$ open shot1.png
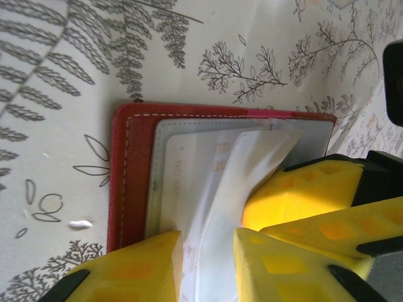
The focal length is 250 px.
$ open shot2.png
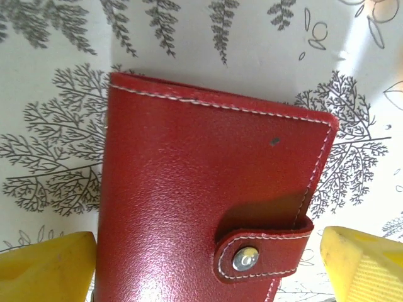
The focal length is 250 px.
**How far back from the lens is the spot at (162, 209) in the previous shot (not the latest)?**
8.8 centimeters

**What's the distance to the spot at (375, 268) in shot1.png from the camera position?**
7.6 centimeters

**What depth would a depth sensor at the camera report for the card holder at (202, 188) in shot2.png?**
7.8 centimeters

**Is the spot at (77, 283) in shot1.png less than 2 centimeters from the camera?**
no

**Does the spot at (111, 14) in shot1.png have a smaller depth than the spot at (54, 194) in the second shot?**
yes

